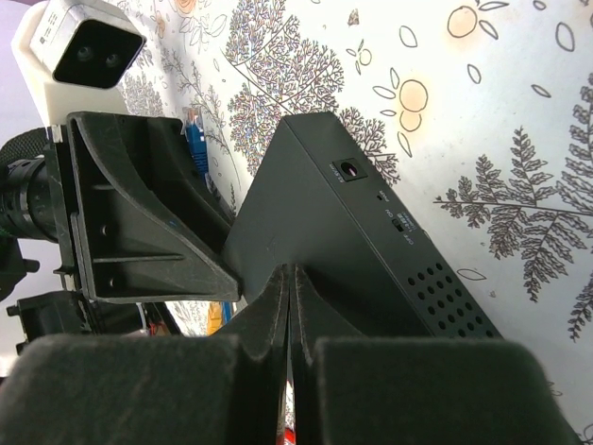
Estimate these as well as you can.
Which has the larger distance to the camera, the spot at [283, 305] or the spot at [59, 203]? spot at [59, 203]
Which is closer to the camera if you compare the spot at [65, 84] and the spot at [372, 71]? spot at [372, 71]
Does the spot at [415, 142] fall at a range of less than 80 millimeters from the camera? no
